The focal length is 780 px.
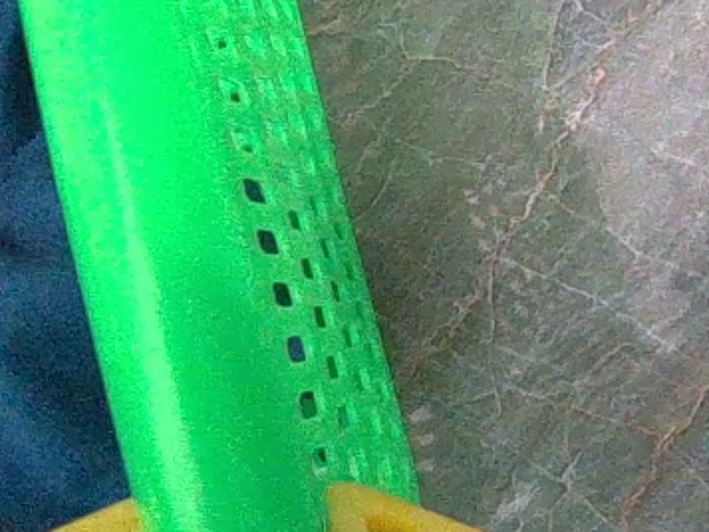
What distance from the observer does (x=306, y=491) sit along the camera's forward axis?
0.063 metres

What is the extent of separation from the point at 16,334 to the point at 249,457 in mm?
113

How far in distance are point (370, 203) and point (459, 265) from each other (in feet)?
0.086

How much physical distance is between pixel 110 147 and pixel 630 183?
0.129m

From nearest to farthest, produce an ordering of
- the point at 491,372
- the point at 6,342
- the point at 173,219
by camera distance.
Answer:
the point at 173,219 → the point at 6,342 → the point at 491,372

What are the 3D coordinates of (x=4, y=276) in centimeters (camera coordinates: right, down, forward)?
(-7.2, 0.2, 15.5)

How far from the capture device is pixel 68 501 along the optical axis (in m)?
0.158

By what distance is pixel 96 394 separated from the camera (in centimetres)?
16.0

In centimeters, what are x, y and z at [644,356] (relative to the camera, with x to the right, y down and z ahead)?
(5.7, 1.8, 16.1)

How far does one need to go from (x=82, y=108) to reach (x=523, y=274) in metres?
0.127

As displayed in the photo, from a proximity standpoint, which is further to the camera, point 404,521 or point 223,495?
point 404,521

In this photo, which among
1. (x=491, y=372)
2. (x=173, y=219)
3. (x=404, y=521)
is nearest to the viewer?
(x=173, y=219)

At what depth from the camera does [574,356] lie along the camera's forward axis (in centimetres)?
16.7

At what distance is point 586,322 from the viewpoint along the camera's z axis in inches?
6.52

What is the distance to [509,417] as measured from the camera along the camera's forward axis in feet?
0.564

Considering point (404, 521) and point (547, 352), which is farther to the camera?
point (547, 352)

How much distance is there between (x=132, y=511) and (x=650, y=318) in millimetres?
115

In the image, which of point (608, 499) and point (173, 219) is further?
point (608, 499)

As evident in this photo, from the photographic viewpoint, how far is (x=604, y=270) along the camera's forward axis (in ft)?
0.538

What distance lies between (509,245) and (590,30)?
0.048 meters

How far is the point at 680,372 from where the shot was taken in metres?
0.158

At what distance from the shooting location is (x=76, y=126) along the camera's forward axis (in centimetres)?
5.8

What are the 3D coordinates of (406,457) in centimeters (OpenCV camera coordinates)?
(1.0, 3.9, 16.2)
